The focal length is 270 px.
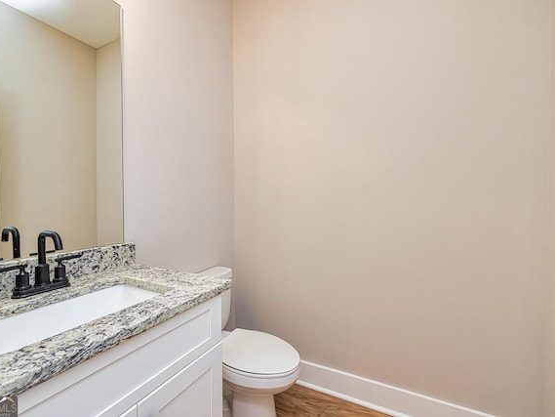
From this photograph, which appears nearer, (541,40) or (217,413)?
(217,413)

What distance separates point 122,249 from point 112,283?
22 centimetres

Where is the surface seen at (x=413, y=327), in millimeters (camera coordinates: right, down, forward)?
(747, 659, 1510)

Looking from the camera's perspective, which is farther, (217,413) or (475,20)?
(475,20)

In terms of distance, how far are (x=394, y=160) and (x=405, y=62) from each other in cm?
53

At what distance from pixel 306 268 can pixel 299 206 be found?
41 centimetres

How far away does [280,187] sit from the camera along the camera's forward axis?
6.02 ft

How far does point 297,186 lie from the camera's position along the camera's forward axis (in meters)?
1.78

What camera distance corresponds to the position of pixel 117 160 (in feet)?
3.95

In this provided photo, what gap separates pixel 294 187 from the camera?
179 centimetres

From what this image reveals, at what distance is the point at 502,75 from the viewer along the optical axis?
1315 millimetres

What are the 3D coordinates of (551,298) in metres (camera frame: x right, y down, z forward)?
(1.22, 0.40, 1.24)

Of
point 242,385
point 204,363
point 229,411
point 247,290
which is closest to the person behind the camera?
point 204,363

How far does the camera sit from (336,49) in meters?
1.64

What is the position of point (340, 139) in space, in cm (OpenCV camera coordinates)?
(38, -42, 165)

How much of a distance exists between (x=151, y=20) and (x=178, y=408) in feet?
5.49

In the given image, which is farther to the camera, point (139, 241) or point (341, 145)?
point (341, 145)

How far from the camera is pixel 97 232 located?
1.13 metres

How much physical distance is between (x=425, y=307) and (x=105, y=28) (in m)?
2.07

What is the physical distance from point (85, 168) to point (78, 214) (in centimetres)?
20

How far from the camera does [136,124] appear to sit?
1.27 m

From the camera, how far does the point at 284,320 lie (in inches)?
73.1

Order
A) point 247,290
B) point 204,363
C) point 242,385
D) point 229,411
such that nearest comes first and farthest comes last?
point 204,363 → point 242,385 → point 229,411 → point 247,290
